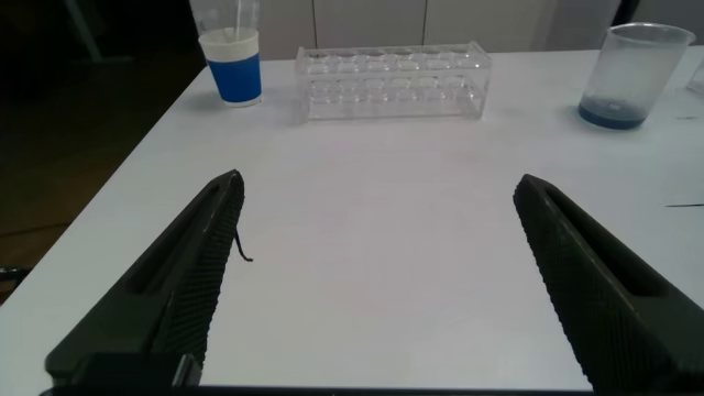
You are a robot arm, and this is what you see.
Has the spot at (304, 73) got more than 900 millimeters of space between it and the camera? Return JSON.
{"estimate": false}
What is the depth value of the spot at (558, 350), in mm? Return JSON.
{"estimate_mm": 227}
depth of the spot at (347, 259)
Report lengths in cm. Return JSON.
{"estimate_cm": 29.0}
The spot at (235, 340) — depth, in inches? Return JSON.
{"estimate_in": 9.4}
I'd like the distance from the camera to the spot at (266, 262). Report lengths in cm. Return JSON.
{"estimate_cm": 29.1}
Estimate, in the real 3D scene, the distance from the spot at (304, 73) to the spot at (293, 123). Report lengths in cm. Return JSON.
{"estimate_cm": 6.7}
